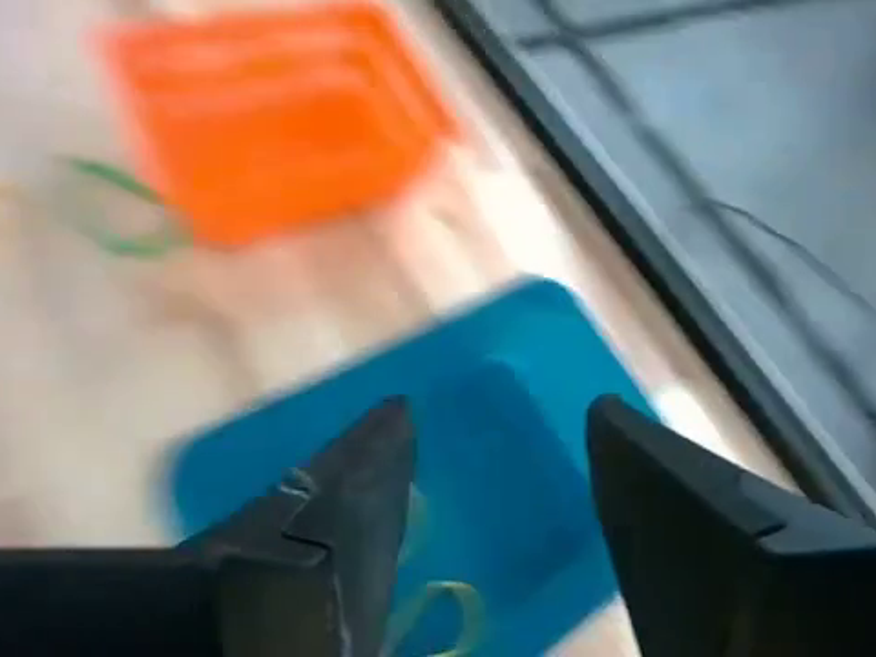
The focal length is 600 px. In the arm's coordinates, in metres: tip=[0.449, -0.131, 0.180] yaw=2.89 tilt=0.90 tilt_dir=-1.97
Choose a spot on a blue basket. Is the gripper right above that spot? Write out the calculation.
Blue basket: at (502, 373)
Going straight down, the gripper lands at: (403, 566)
Gap right in the image ≈ 0.049 m
Gap up in the image ≈ 0.098 m
Image right, in the arm's axes = (cos(yaw), sin(yaw)) = (cos(2.89), sin(2.89)) = (-0.969, 0.249)
Image up, in the arm's axes = (-sin(yaw), cos(yaw)) = (-0.249, -0.969)
Move = gap right × image right + gap up × image up = 0.049 × (-0.969, 0.249) + 0.098 × (-0.249, -0.969) = (-0.072, -0.083) m
Goal = tip + move = (0.449, -0.131) + (-0.072, -0.083) = (0.377, -0.214) m
Distance to move = √((-0.072)² + (-0.083)²) = 0.110 m
Lined up (within 0.02 m)? 0.110 ≥ 0.02, so no
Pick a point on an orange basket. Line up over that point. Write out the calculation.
Orange basket: at (287, 117)
Going straight down, the gripper lands at: (403, 566)
Gap right in the image ≈ -0.082 m
Gap up in the image ≈ 0.252 m
Image right, in the arm's axes = (cos(yaw), sin(yaw)) = (cos(2.89), sin(2.89)) = (-0.969, 0.249)
Image up, in the arm's axes = (-sin(yaw), cos(yaw)) = (-0.249, -0.969)
Move = gap right × image right + gap up × image up = -0.082 × (-0.969, 0.249) + 0.252 × (-0.249, -0.969) = (0.017, -0.265) m
Goal = tip + move = (0.449, -0.131) + (0.017, -0.265) = (0.466, -0.396) m
Distance to move = √(0.017² + (-0.265)²) = 0.266 m
Lined up already (within 0.02 m)? 0.266 ≥ 0.02, so no
